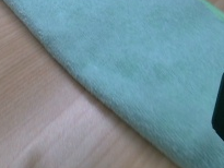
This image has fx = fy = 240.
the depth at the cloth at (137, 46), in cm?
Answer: 17.0 centimeters.
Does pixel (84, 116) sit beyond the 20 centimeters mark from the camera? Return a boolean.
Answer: False
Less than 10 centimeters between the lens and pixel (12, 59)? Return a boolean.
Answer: False
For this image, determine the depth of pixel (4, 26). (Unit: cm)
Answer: 17.3 centimeters.
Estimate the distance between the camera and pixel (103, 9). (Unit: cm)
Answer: 18.2 centimeters.
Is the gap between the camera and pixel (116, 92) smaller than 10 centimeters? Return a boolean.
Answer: False
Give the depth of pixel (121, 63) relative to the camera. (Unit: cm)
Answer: 16.4 centimeters.
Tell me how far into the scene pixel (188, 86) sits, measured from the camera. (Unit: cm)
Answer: 15.8 centimeters.
